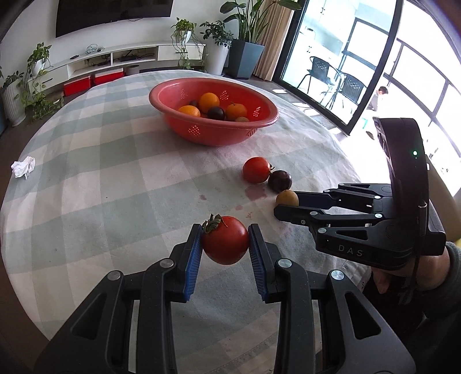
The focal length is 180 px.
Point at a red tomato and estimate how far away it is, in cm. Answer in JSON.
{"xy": [225, 240], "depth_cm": 10.4}
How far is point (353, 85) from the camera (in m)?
1.708
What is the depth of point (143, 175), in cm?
19.8
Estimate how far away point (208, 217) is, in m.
0.182
